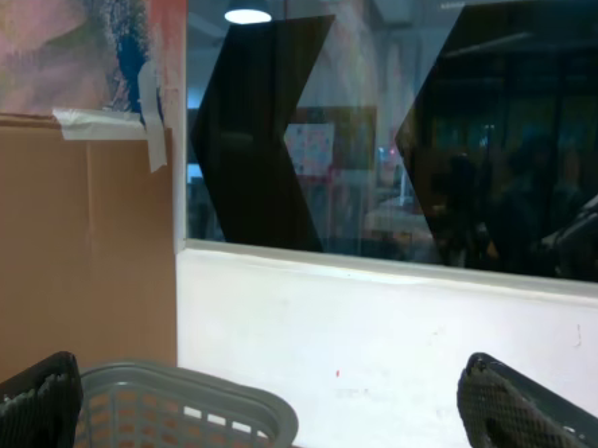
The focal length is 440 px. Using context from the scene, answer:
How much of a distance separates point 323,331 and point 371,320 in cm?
8.9

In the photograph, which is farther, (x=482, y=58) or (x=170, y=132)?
(x=170, y=132)

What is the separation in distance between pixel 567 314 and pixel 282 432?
485 mm

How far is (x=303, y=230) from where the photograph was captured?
0.833m

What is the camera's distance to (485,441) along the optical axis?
0.287 ft

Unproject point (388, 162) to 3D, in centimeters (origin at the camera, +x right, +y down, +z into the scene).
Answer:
(15.2, -10.7, 76.7)

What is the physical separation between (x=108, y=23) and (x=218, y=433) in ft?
2.026

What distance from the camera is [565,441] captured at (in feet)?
0.212

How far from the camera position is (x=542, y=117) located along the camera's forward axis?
0.688m

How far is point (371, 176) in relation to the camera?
0.780 meters

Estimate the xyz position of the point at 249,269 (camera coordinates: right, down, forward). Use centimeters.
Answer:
(-9.6, 8.8, 83.7)

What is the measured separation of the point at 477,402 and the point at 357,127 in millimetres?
718

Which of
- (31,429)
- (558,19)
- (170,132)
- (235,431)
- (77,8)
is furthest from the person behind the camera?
(170,132)

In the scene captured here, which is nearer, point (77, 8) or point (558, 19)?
point (77, 8)

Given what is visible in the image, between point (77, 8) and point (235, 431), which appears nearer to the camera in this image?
point (235, 431)

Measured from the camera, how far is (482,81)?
70.5 cm

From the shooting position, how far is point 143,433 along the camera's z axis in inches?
22.15

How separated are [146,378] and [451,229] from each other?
1.735 ft

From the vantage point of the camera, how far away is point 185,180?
879 millimetres

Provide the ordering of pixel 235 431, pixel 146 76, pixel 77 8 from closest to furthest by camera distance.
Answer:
pixel 235 431, pixel 77 8, pixel 146 76

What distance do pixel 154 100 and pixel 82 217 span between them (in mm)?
263

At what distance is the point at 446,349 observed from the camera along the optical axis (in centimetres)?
73.9

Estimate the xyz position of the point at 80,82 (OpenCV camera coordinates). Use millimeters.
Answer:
(-321, -208, 616)
